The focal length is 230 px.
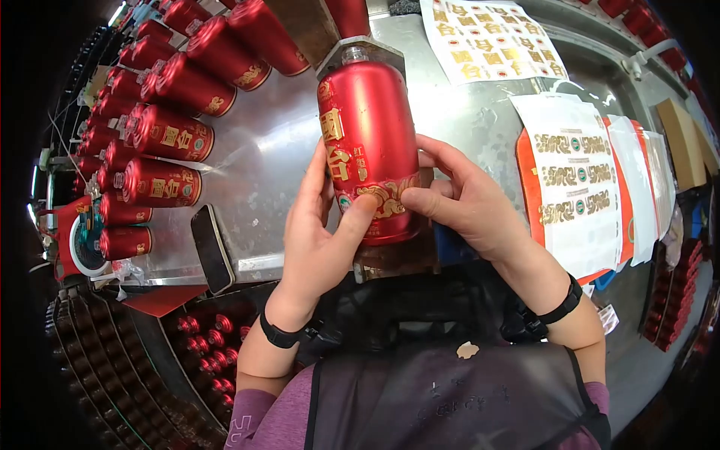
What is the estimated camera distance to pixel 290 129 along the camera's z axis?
0.31 m

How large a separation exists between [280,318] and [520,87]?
0.46m

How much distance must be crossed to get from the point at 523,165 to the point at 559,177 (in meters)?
0.07

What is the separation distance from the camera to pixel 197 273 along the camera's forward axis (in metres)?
0.35

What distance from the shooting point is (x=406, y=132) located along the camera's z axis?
0.627ft

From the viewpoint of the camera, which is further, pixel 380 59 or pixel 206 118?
pixel 206 118

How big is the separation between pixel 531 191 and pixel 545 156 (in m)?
0.06

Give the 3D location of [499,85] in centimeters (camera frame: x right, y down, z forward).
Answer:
(18.4, -21.7, 26.9)

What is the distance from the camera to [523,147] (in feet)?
0.85

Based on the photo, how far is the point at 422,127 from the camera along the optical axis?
0.960 feet

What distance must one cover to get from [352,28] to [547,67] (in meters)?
0.34

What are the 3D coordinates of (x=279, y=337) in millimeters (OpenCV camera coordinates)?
(-113, 125, 224)

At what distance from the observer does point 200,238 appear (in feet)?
1.10

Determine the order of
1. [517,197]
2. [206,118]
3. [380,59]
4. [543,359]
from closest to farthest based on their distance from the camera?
1. [543,359]
2. [380,59]
3. [517,197]
4. [206,118]

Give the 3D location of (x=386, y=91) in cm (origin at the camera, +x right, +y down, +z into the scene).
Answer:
(0.7, -11.9, 17.7)

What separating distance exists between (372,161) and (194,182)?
358mm

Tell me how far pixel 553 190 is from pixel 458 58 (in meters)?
0.25

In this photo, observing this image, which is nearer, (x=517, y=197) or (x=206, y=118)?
(x=517, y=197)

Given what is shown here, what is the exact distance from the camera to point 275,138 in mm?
320

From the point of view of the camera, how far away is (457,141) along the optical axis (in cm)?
28.3

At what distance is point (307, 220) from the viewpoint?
184 mm

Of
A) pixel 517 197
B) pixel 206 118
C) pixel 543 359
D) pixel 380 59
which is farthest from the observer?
pixel 206 118
